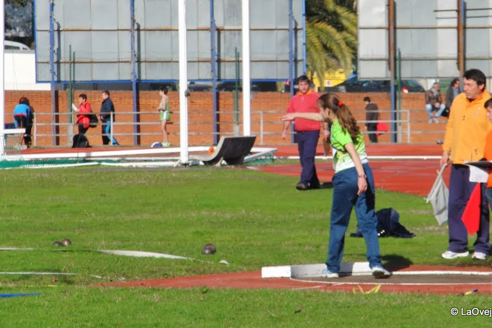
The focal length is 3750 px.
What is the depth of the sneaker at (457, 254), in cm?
3360.0
